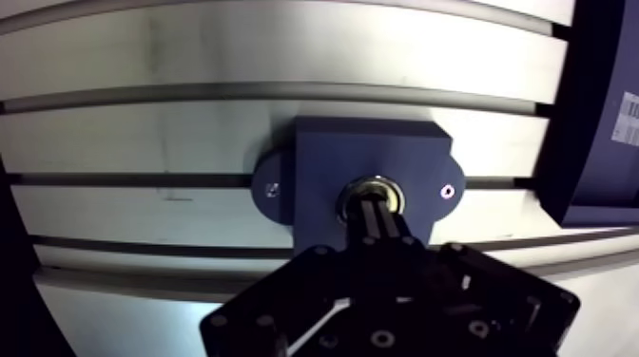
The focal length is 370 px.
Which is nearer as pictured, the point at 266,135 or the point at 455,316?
the point at 455,316

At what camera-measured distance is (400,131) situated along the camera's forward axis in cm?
16.8

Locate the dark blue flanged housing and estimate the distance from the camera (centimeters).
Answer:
(328,157), 16.5 centimeters

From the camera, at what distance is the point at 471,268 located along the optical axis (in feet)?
0.389

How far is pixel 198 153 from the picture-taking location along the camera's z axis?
187mm

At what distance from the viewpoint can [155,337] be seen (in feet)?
0.781

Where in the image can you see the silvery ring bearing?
(373, 188)

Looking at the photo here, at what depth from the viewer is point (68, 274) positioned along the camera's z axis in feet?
0.723

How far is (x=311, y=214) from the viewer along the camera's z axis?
17.9cm

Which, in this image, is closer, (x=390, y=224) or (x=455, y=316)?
(x=455, y=316)

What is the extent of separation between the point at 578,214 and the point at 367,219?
0.151 metres

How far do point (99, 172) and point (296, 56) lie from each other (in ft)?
0.425

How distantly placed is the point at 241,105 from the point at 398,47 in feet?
0.272

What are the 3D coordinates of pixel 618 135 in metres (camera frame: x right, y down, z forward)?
(0.220, -0.033, 0.185)

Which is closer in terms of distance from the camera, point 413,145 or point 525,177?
point 413,145

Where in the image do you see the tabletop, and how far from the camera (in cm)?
(143, 123), 17.8 cm

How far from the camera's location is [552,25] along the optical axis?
167mm

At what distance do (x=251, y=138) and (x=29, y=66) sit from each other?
0.138 meters

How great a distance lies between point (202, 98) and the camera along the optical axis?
0.580 ft

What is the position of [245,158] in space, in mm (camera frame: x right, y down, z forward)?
(-31, -13, 190)
